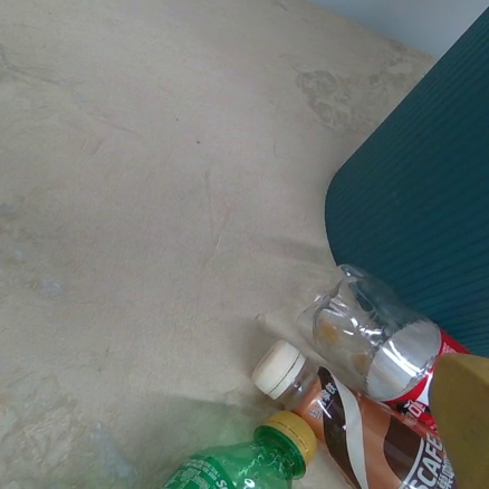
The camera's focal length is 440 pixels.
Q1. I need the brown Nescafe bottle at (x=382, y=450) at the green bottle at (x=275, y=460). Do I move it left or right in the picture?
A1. left

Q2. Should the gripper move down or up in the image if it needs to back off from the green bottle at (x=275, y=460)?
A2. up

